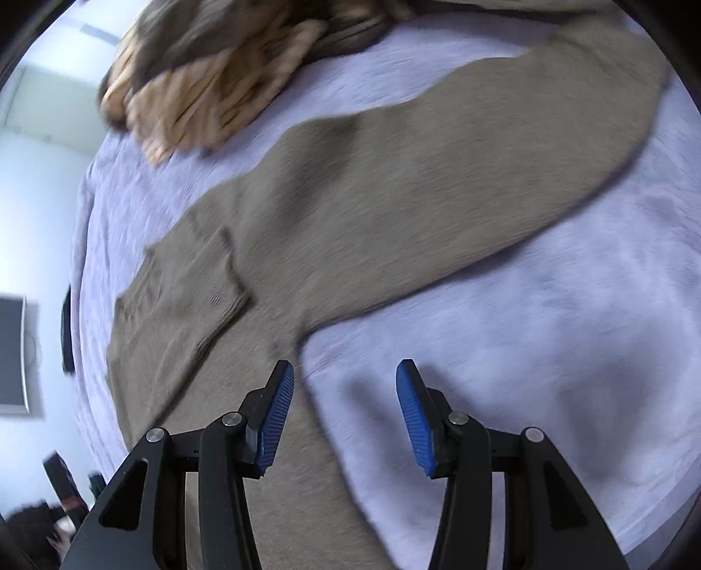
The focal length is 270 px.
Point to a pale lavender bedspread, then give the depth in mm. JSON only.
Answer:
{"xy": [547, 307], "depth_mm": 105}

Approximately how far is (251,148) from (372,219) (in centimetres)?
16.1

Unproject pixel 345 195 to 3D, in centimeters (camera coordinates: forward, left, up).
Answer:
(16.9, -0.1, 6.8)

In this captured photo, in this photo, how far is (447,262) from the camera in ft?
0.426

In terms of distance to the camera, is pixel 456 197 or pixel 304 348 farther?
pixel 304 348

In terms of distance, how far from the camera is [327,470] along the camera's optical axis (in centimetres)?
14.8

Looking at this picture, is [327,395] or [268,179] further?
[268,179]

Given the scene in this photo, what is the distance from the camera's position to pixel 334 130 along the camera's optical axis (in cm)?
16.9

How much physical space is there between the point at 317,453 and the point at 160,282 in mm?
244

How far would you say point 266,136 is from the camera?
216 mm

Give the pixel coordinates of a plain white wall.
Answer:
(39,184)

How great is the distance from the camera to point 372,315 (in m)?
0.154

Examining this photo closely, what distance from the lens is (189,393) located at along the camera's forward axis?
19.8cm

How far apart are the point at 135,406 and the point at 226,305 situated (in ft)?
0.827

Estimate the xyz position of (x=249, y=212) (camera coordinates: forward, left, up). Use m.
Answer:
(0.195, 0.075, 0.067)

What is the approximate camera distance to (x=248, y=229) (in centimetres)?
19.3

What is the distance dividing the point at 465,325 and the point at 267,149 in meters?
0.220

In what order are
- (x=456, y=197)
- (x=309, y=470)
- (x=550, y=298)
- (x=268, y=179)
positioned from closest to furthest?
(x=550, y=298) < (x=456, y=197) < (x=309, y=470) < (x=268, y=179)

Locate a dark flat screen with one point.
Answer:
(11, 355)

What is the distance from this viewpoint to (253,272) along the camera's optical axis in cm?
18.6
